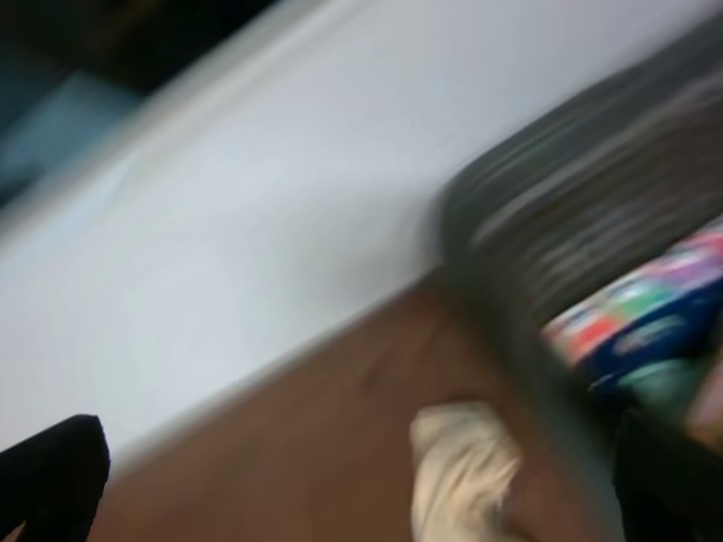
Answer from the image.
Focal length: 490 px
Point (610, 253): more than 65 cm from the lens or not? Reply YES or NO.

NO

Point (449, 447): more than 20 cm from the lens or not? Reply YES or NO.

YES

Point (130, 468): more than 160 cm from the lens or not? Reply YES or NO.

NO

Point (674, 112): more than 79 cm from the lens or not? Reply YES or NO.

NO

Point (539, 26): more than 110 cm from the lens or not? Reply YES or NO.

NO

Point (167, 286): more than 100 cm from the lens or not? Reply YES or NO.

NO

